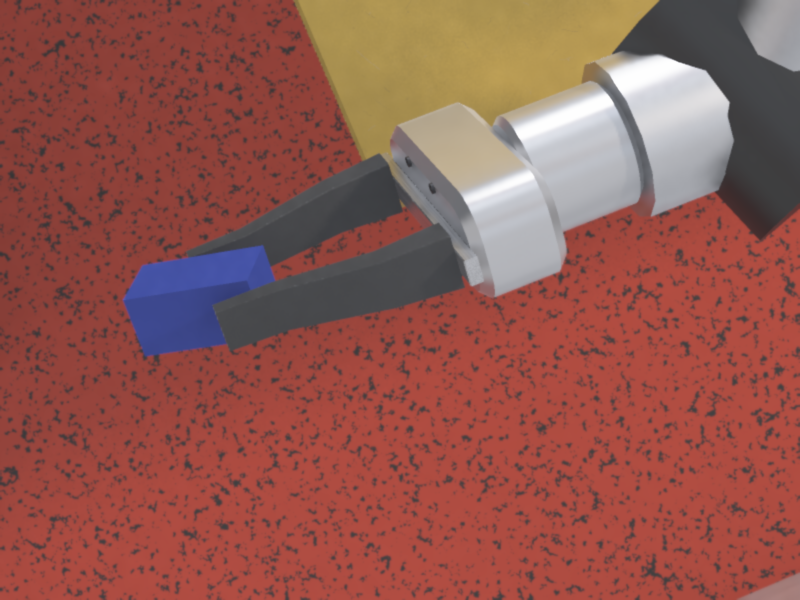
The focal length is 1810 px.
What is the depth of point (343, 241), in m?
1.718
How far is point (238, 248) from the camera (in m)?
0.790
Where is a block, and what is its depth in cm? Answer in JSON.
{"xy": [190, 296], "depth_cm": 74.9}
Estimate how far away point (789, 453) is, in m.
1.669
